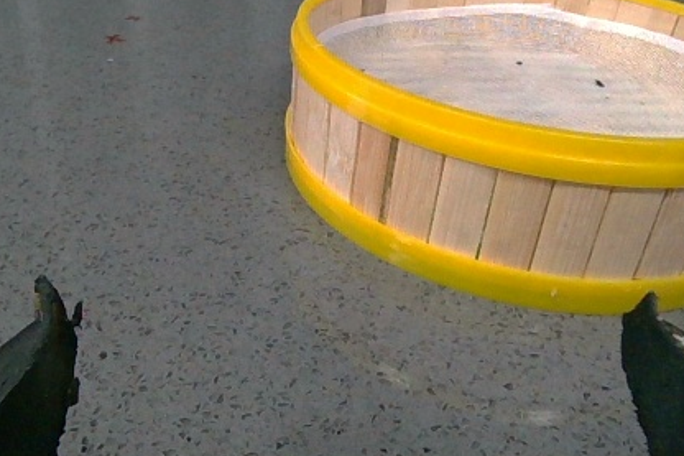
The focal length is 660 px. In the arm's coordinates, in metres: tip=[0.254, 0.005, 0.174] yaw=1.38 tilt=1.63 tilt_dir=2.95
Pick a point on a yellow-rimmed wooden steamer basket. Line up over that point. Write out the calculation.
Yellow-rimmed wooden steamer basket: at (553, 218)
Where the gripper would land: below the image
Gap right in the image ≈ 0.078 m
Gap up in the image ≈ 0.102 m
Image right, in the arm's axes = (cos(yaw), sin(yaw)) = (cos(1.38), sin(1.38)) = (0.190, 0.982)
Image up, in the arm's axes = (-sin(yaw), cos(yaw)) = (-0.982, 0.190)
Move = gap right × image right + gap up × image up = 0.078 × (0.190, 0.982) + 0.102 × (-0.982, 0.190) = (-0.085, 0.096) m
Goal = tip + move = (0.254, 0.005) + (-0.085, 0.096) = (0.169, 0.101) m
Distance to move = √((-0.085)² + 0.096²) = 0.128 m
Lined up already (within 0.02 m)? 0.128 ≥ 0.02, so no
